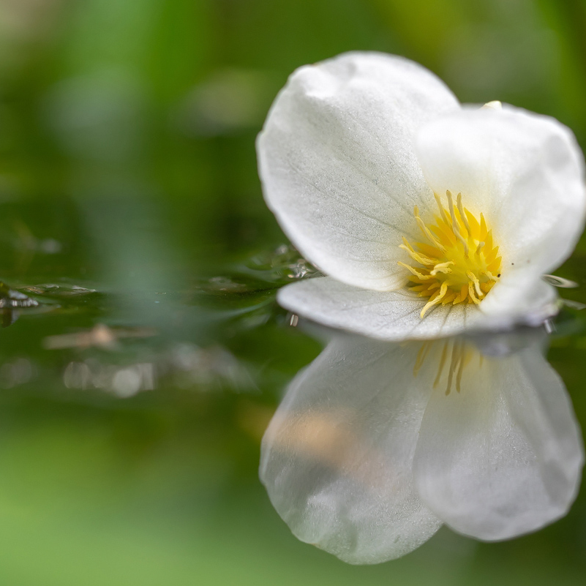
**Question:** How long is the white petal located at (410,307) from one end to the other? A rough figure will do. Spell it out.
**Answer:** Twenty-eight millimetres.

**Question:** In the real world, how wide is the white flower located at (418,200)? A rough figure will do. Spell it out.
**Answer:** Thirty-five millimetres.

